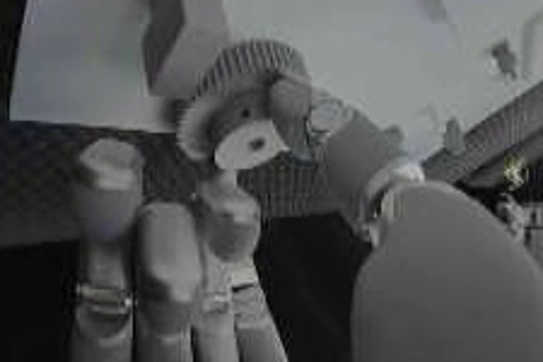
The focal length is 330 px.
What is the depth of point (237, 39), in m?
0.107
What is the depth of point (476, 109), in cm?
29.6
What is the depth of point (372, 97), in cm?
18.9
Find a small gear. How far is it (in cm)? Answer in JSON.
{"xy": [249, 66], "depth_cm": 11.3}
